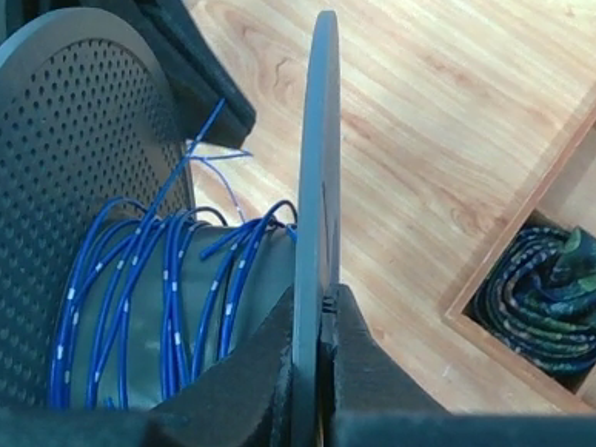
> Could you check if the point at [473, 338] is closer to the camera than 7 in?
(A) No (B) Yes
A
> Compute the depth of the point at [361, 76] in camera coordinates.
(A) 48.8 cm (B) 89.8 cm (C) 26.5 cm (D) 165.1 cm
A
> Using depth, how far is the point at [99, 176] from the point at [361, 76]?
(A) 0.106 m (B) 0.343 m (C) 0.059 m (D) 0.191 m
B
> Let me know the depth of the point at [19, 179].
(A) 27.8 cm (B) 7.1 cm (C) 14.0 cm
C
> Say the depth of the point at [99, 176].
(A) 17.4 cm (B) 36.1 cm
A
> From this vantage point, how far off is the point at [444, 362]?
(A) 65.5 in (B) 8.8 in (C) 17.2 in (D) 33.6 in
C
